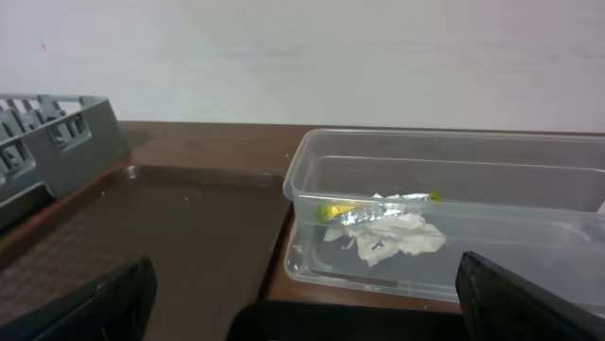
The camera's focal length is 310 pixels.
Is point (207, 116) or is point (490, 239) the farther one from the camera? point (207, 116)
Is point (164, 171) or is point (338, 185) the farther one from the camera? point (164, 171)
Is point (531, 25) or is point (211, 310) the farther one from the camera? point (531, 25)
